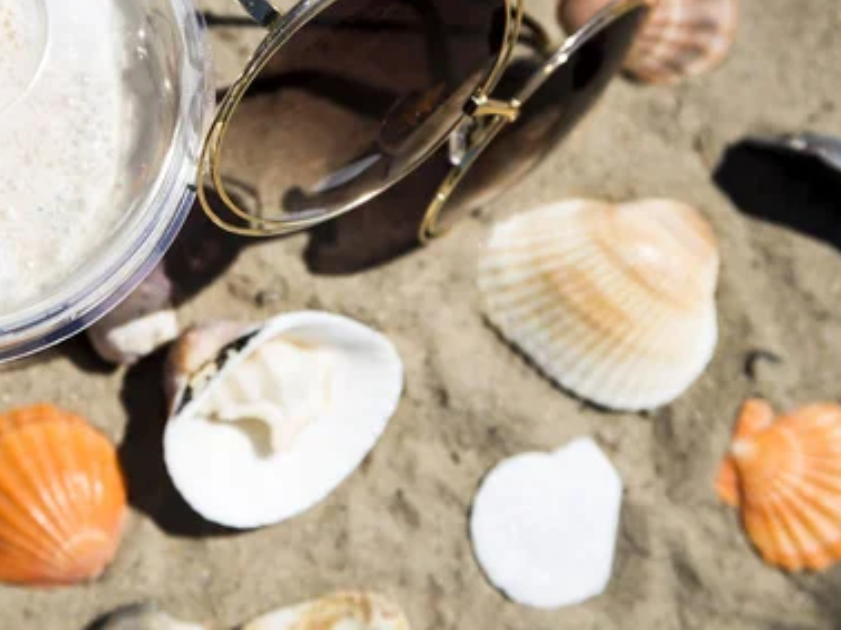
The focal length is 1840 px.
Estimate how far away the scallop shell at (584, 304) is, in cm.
41.3
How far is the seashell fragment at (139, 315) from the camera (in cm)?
39.8
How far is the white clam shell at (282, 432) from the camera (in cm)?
39.9
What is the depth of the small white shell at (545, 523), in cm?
41.0
